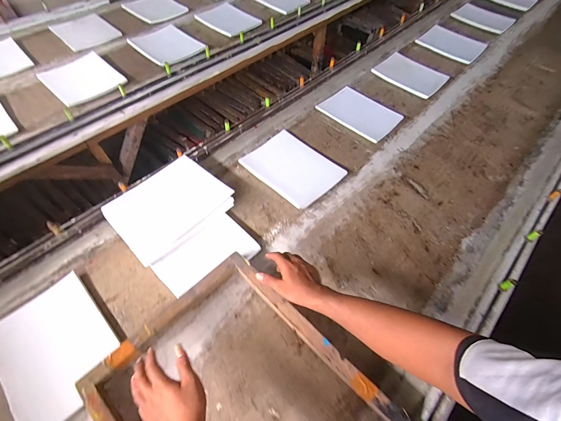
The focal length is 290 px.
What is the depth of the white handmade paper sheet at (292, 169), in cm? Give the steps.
Endpoints: (238, 160), (347, 173)
Physical size ≈ 35.2 cm
Size in pixels = sqrt((347 - 238)^2 + (173 - 160)^2) = 110 px
Depth = focal length * physical size / size in pixels = 290 * 35.2 / 110 = 92.8 cm
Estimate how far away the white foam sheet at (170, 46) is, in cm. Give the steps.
Endpoints: (127, 39), (205, 47)
Physical size ≈ 34.1 cm
Size in pixels = sqrt((205 - 127)^2 + (47 - 39)^2) = 78 px
Depth = focal length * physical size / size in pixels = 290 * 34.1 / 78 = 126.8 cm
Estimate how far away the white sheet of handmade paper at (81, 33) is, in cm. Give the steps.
Endpoints: (48, 27), (122, 35)
Physical size ≈ 32.6 cm
Size in pixels = sqrt((122 - 48)^2 + (35 - 27)^2) = 74 px
Depth = focal length * physical size / size in pixels = 290 * 32.6 / 74 = 127.8 cm
